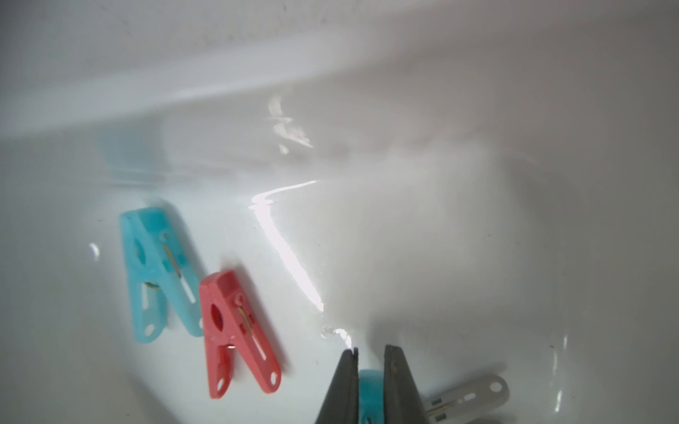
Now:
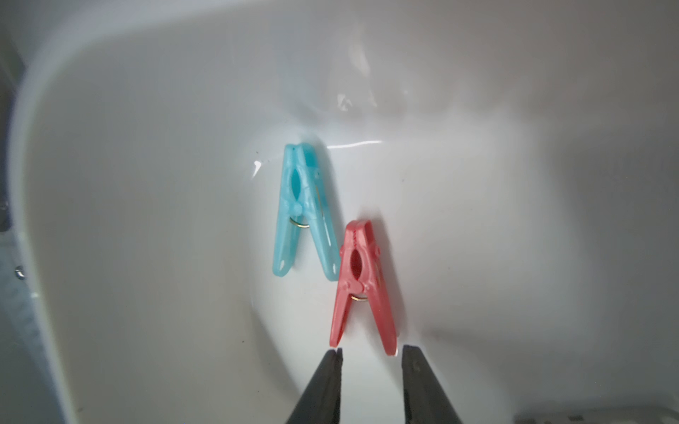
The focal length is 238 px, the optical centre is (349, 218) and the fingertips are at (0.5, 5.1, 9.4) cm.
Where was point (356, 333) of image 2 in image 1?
[245, 376]
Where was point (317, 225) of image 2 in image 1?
[172, 286]
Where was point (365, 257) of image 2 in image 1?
[224, 308]
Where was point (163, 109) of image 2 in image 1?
out of view
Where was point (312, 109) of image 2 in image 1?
[149, 178]
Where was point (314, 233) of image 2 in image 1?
[170, 295]
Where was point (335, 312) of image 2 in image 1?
[208, 366]
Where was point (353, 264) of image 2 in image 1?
[214, 317]
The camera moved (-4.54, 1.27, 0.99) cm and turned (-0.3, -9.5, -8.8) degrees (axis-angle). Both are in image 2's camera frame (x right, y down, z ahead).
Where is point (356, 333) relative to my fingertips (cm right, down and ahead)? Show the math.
Match in image 1: (245, 376)
Lens distortion: small
With the camera's turn undone = (245, 376) rotated by (0.3, 9.5, 8.8) degrees = (268, 351)
Disparity in x = 268 - 356 = -88 px
Pixels from centre = 268 - 349 = -81 px
Depth = (focal length * move right - pixels from centre * move ahead) / disparity = (238 * (-4.54) - (-81) * 0.99) / (-88) = (-1080.52 - (-80.19)) / (-88) = -1000.33 / (-88) = 11.4 cm
Right of the camera ≈ 0.3 cm
Down from the camera ≈ 5.1 cm
From the fingertips = (right, down, depth) - fingertips = (0.3, 5.1, 11.4) - (0.5, 5.1, 9.4) = (-0.2, 0.0, 2.0) cm
Is that point where the fingertips would close? no
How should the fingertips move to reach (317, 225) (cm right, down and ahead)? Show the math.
Match in image 1: (172, 286)
Lens distortion: small
With the camera's turn undone = (172, 286) rotated by (0.3, 9.5, 8.8) degrees = (220, 256)
Disparity in x = 220 - 317 = -97 px
Pixels from centre = 220 - 349 = -129 px
Depth = (focal length * move right - pixels from centre * move ahead) / disparity = (238 * (-4.54) - (-129) * 0.99) / (-97) = (-1080.52 - (-127.71)) / (-97) = -952.81 / (-97) = 9.8 cm
Right of the camera = (x - centre x) * depth / focal length = (317 - 349) * 9.8 / 238 = -1.3 cm
Down from the camera = (y - centre y) * depth / focal length = (225 - 218) * 9.8 / 238 = 0.3 cm
From the fingertips = (right, down, depth) - fingertips = (-1.3, 0.3, 9.8) - (0.5, 5.1, 9.4) = (-1.8, -4.8, 0.4) cm
Is that point where the fingertips would close? no
